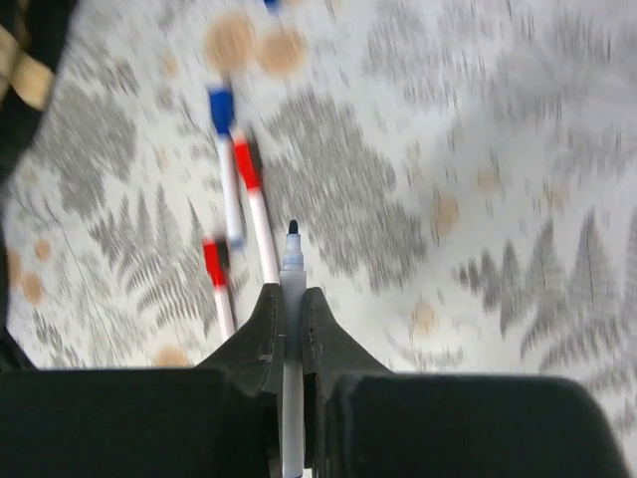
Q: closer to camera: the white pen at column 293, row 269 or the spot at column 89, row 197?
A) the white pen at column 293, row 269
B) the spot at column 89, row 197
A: A)
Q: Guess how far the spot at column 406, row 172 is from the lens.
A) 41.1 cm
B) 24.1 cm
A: B)
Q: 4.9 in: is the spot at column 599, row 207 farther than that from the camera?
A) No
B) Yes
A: B)
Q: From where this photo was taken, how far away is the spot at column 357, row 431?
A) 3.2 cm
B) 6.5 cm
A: A)
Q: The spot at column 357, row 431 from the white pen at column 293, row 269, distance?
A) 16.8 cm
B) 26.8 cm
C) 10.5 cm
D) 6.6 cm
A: C)
